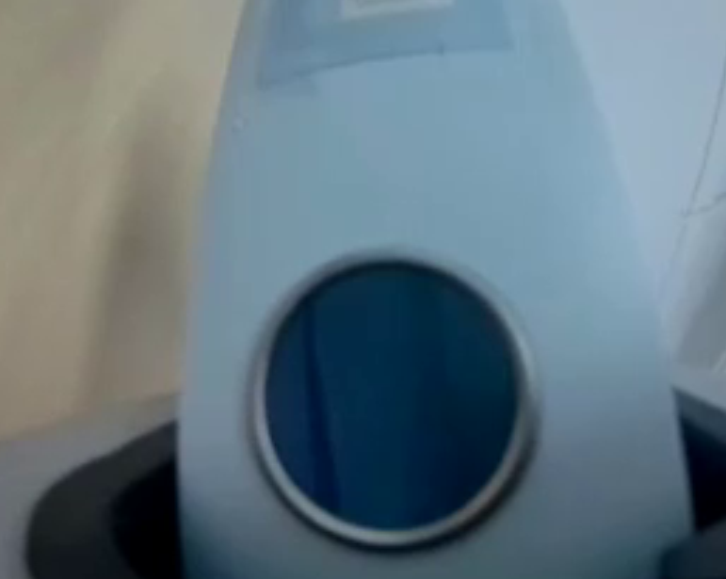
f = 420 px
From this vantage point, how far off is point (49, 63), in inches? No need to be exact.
11 inches
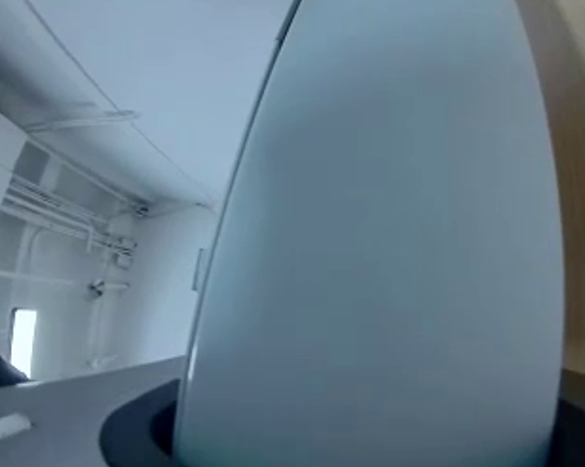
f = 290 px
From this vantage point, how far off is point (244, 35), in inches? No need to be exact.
34 inches
